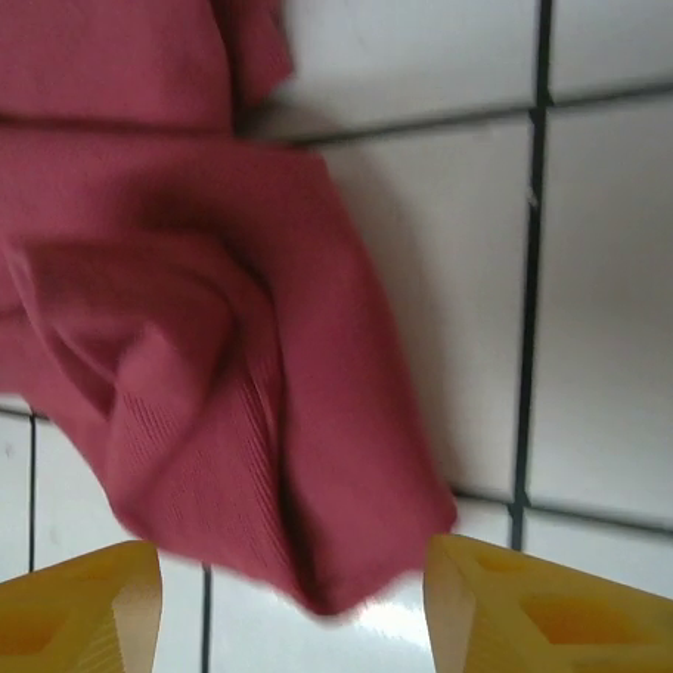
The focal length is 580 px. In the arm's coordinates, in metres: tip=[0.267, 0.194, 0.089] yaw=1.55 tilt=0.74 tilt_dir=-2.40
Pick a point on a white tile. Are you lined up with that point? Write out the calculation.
White tile: pixel (642, 354)
Going straight down, the gripper lands at: (427, 497)
Gap right in the image ≈ 0.048 m
Gap up in the image ≈ 0.034 m
Image right, in the arm's axes = (cos(yaw), sin(yaw)) = (cos(1.55), sin(1.55)) = (0.021, 1.000)
Image up, in the arm's axes = (-sin(yaw), cos(yaw)) = (-1.000, 0.021)
Move = gap right × image right + gap up × image up = 0.048 × (0.021, 1.000) + 0.034 × (-1.000, 0.021) = (-0.033, 0.049) m
Goal = tip + move = (0.267, 0.194) + (-0.033, 0.049) = (0.234, 0.243) m
Distance to move = √((-0.033)² + 0.049²) = 0.059 m
Lined up (within 0.02 m)? 0.059 ≥ 0.02, so no
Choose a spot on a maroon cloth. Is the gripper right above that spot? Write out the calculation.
Maroon cloth: pixel (213, 273)
Going straight down, the gripper lands at: (427, 497)
Gap right in the image ≈ -0.048 m
Gap up in the image ≈ 0.059 m
Image right, in the arm's axes = (cos(yaw), sin(yaw)) = (cos(1.55), sin(1.55)) = (0.021, 1.000)
Image up, in the arm's axes = (-sin(yaw), cos(yaw)) = (-1.000, 0.021)
Move = gap right × image right + gap up × image up = -0.048 × (0.021, 1.000) + 0.059 × (-1.000, 0.021) = (-0.060, -0.047) m
Goal = tip + move = (0.267, 0.194) + (-0.060, -0.047) = (0.207, 0.147) m
Distance to move = √((-0.060)² + (-0.047)²) = 0.076 m
Lined up (within 0.02 m)? 0.076 ≥ 0.02, so no
